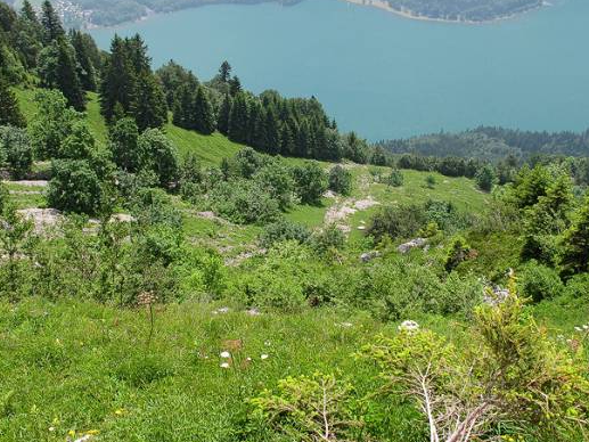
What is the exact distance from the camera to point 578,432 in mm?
6439

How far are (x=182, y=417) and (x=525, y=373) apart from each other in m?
4.56

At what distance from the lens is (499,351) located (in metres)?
5.26

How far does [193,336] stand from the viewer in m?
10.1

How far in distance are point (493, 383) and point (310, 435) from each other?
2.32 metres

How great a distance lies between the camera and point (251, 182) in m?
79.3

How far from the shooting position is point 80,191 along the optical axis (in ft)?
168

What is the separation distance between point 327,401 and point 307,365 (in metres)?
2.45

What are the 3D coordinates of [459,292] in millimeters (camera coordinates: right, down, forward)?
(6219, 2649, 18839)

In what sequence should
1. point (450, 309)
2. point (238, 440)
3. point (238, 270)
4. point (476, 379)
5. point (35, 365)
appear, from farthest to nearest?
point (238, 270), point (450, 309), point (35, 365), point (238, 440), point (476, 379)

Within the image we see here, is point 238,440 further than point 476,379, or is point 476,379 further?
point 238,440

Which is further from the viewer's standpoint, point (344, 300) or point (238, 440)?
point (344, 300)

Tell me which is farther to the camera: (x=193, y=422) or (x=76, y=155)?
(x=76, y=155)

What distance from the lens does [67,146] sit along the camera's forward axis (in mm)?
58548

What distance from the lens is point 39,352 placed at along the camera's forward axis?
375 inches

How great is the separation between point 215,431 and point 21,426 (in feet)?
9.91

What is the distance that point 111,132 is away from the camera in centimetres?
7682

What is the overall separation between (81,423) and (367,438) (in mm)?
4224

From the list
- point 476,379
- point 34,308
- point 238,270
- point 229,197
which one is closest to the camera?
point 476,379

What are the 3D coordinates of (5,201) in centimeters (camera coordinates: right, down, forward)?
(-2411, -173, 4173)

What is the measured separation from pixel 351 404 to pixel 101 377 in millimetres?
4398

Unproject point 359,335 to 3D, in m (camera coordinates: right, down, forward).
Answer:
(1.35, 2.35, 10.46)

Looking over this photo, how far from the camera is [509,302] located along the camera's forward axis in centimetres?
539
